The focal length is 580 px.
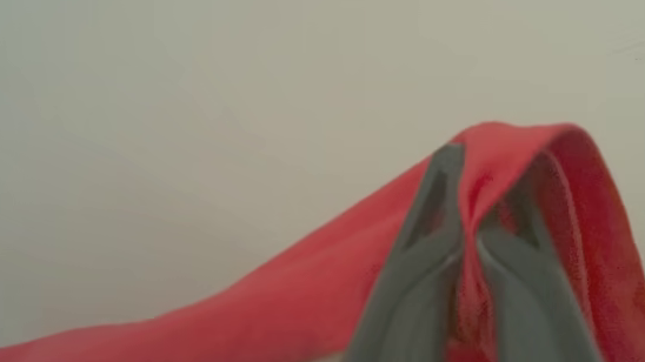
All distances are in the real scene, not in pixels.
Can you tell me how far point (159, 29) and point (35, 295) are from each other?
0.632 feet

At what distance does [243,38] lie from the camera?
1.134 ft

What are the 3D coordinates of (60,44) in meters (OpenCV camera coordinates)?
(-0.150, -0.083, 0.392)

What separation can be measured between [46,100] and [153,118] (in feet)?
0.242

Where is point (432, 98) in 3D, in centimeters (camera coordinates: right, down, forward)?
(5.4, -4.2, 28.8)

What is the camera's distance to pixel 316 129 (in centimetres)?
33.4

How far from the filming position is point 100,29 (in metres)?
0.378

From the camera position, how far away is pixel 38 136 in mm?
419

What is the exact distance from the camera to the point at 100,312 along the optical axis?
0.409 m

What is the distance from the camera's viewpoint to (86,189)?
1.337 feet

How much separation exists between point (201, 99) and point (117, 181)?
0.077 m

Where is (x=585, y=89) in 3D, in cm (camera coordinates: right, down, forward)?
(11.9, -4.2, 24.5)

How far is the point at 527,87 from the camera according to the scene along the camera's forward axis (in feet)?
0.847

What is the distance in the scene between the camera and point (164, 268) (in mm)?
382

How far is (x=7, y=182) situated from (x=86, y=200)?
0.064m

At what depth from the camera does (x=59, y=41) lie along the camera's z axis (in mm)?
392
